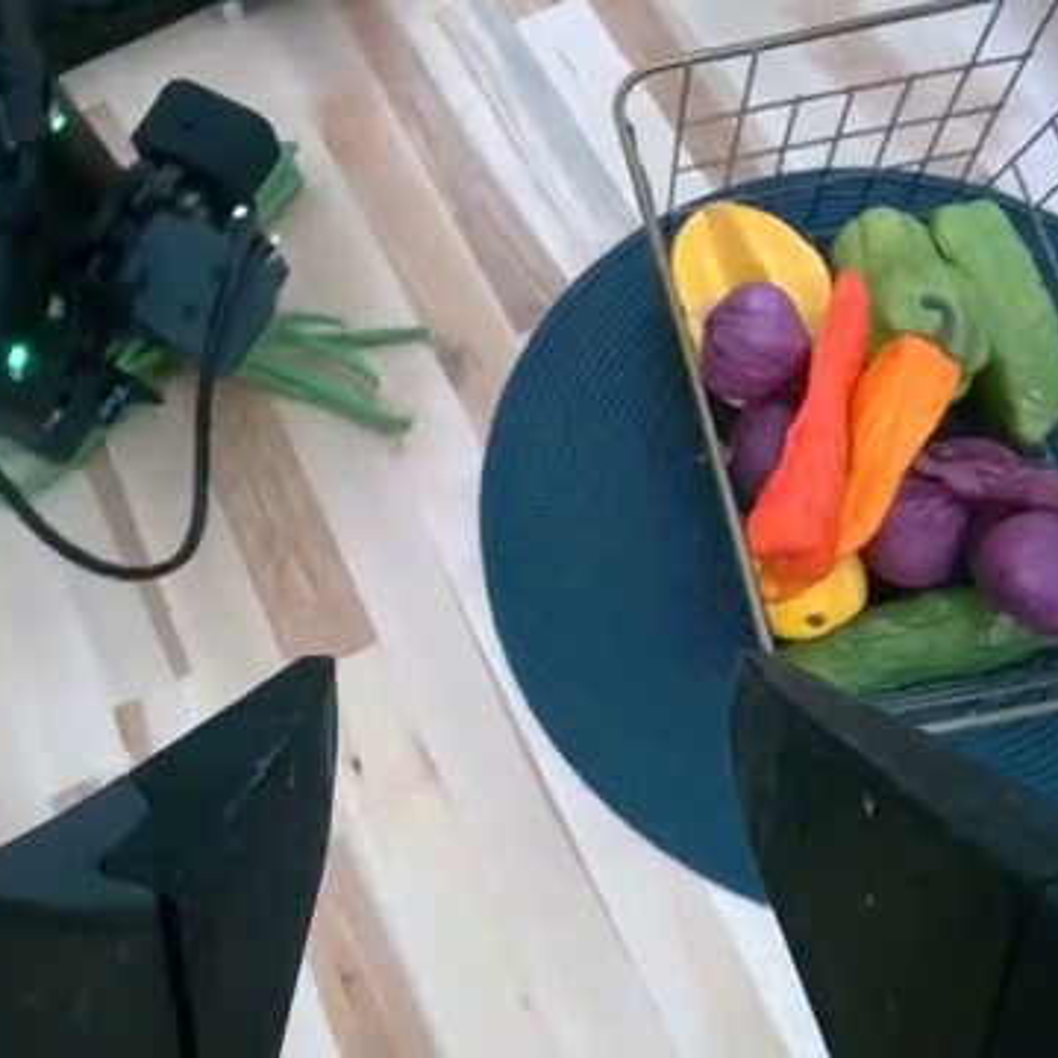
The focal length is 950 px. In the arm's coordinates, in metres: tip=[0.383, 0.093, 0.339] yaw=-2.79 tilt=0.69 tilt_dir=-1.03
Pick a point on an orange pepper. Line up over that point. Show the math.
Orange pepper: at (803, 495)
Going straight down, the gripper lands at: (585, 812)
Gap right in the picture: about 0.087 m
Gap up in the picture: about 0.111 m
Picture right, in the arm's axes = (cos(yaw), sin(yaw)) = (cos(-2.79), sin(-2.79)) = (-0.939, -0.344)
Picture up, in the arm's axes = (-sin(yaw), cos(yaw)) = (0.344, -0.939)
Move = gap right * picture right + gap up * picture up = 0.087 * (-0.939, -0.344) + 0.111 * (0.344, -0.939) = (-0.044, -0.134) m
Target = tip + move = (0.383, 0.093) + (-0.044, -0.134) = (0.339, -0.041) m
Length of the move = sqrt((-0.044)^2 + (-0.134)^2) = 0.141 m
Lined up to begin with (within 0.02 m)? 0.141 >= 0.02, so no
